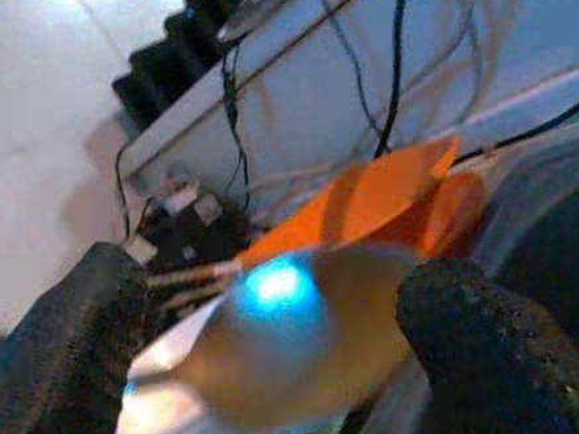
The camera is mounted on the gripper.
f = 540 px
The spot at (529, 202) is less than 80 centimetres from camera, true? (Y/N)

Y

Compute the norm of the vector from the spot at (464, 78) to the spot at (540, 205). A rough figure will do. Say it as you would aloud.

seventeen centimetres

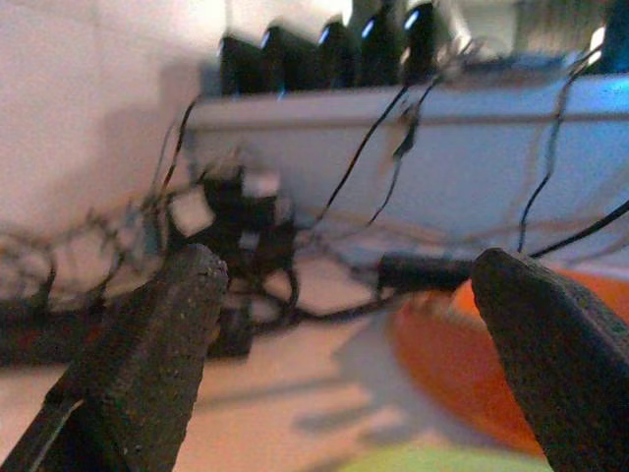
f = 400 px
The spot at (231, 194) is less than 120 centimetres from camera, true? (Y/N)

Y

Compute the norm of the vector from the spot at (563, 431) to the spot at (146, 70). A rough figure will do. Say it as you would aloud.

sixty-five centimetres

